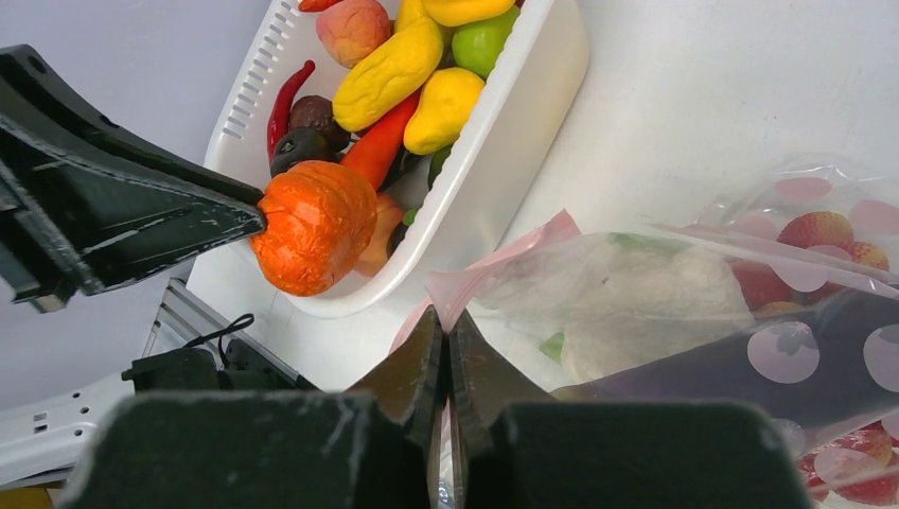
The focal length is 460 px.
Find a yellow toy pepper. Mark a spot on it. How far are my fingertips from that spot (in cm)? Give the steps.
Where the fingertips would meet: at (441, 310), depth ~ 14.9 cm
Yellow toy pepper: at (454, 87), depth ~ 39.1 cm
Ahead = object depth - fingertip depth = 39.1 - 14.9 = 24.2 cm
Right of the fingertips ~ 0.9 cm
Down from the fingertips ~ -16.2 cm
Straight-line distance = sqrt(ahead**2 + right**2 + down**2) = sqrt(24.2**2 + 0.9**2 + (-16.2)**2) = 29.1 cm
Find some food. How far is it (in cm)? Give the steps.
Location: (319, 200)
Edge pixels: (283, 290), (341, 164)
Apparent size = sqrt((341 - 283)**2 + (290 - 164)**2) = 139 px
Physical size ~ 7.5 cm
Depth = focal length * physical size / apparent size = 460 * 7.5 / 139 = 24.8 cm
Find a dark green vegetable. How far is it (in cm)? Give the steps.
Location: (301, 147)
Edge pixels: (273, 156), (327, 142)
Apparent size = sqrt((327 - 273)**2 + (156 - 142)**2) = 56 px
Physical size ~ 4.9 cm
Depth = focal length * physical size / apparent size = 460 * 4.9 / 56 = 40.2 cm
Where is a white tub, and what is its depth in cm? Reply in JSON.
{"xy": [473, 200], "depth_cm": 31.5}
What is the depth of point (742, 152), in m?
0.32
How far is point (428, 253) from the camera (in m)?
0.30
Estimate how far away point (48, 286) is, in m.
0.20
